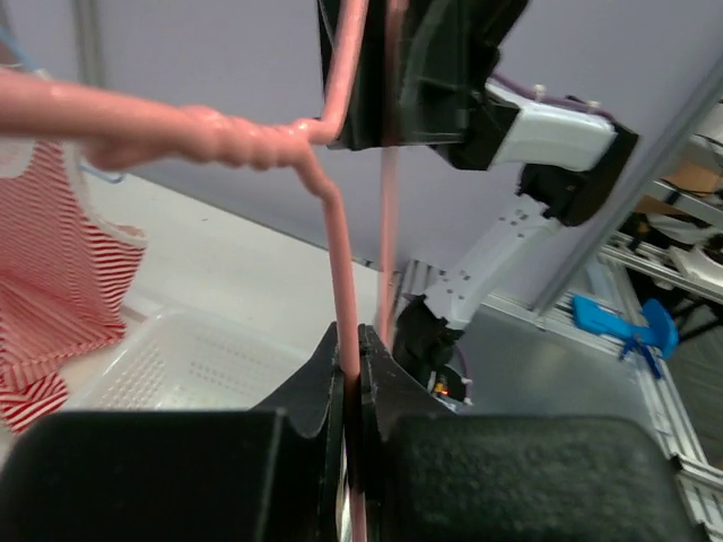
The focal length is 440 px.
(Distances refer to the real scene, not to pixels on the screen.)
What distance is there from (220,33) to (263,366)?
59.8 cm

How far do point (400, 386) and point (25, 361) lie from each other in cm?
58.7

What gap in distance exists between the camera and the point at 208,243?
0.806 metres

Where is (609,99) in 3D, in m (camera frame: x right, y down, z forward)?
(0.389, -0.277, 0.688)

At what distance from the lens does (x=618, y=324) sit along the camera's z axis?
0.958m

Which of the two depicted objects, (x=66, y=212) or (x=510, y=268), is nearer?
(x=66, y=212)

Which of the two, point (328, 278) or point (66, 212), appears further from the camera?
point (328, 278)

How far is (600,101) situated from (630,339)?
1.688 ft

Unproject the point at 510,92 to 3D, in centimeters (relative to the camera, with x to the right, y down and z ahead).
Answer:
(12.8, -16.0, 38.2)

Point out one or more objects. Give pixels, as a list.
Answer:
- pink wire hanger (336, 260)

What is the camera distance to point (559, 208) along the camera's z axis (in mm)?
514

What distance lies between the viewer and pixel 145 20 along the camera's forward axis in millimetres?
788

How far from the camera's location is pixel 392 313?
0.819 metres

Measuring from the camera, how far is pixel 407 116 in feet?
0.708

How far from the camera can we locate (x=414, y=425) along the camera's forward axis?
0.111 ft

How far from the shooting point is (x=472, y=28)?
282mm

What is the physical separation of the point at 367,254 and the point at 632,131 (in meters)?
0.590
